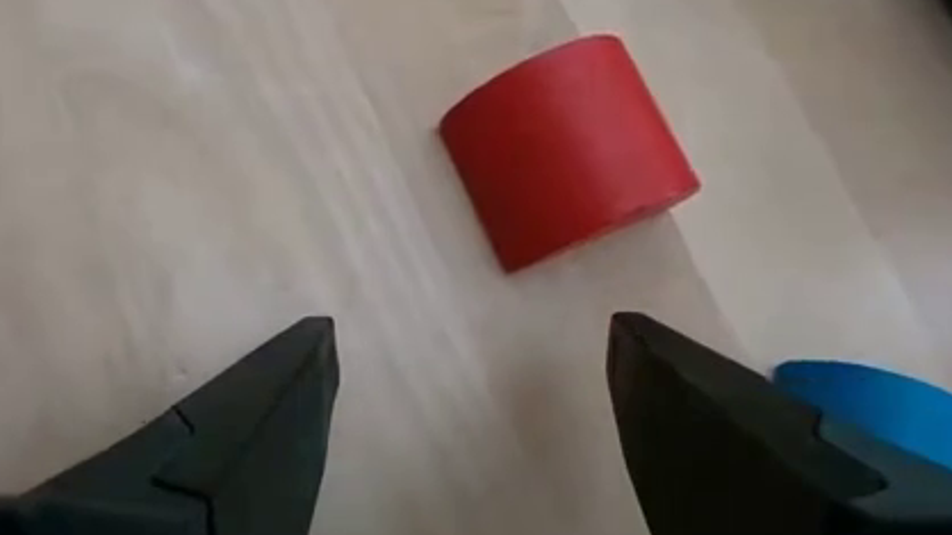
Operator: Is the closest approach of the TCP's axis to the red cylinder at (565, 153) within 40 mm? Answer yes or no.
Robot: Yes.
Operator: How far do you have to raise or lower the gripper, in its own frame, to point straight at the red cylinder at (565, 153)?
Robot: 25 mm up.
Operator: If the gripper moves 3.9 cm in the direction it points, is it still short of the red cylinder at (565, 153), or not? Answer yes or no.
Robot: No.
